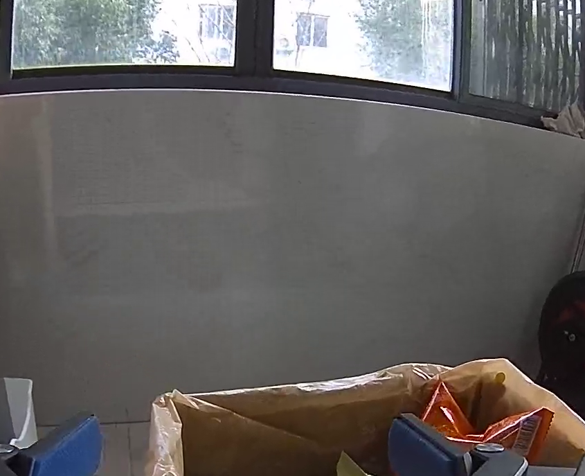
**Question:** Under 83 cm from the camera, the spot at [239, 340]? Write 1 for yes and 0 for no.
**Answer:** 0

